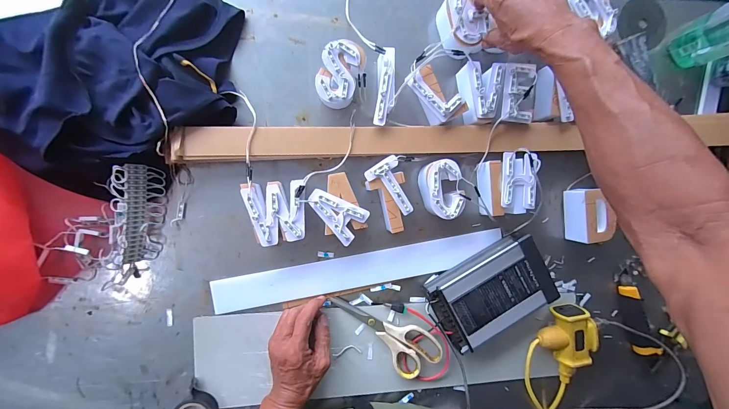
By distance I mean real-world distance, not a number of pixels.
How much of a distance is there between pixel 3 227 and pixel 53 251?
0.076m

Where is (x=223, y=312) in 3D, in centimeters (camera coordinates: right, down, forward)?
(-20.7, 15.9, 45.6)

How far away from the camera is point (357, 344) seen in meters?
0.480

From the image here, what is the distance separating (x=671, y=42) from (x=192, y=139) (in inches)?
30.66

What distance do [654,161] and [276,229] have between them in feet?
1.325

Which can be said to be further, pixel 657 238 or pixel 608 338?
pixel 608 338

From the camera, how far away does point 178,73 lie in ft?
1.326

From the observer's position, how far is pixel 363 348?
0.482 m

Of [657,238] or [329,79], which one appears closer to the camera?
[657,238]

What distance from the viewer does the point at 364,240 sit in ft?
1.584

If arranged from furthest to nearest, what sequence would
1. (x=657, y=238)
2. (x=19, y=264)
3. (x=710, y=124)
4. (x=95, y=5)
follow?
(x=710, y=124) → (x=95, y=5) → (x=19, y=264) → (x=657, y=238)

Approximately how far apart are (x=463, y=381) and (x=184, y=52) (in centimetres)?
62.5

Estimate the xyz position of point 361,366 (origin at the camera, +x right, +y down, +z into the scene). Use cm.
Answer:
(-0.4, 25.4, 48.7)

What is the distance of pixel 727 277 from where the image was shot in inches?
8.00

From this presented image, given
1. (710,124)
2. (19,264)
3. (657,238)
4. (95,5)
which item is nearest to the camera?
(657,238)

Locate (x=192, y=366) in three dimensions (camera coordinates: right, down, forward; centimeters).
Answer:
(-25.3, 24.0, 45.9)

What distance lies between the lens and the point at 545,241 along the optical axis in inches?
20.69

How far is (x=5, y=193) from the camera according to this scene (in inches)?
15.00

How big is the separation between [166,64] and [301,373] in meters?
0.440

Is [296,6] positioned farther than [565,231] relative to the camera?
No

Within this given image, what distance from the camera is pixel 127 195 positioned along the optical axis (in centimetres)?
40.7

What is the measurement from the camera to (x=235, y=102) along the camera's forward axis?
0.450 meters

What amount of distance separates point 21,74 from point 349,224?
0.435 metres
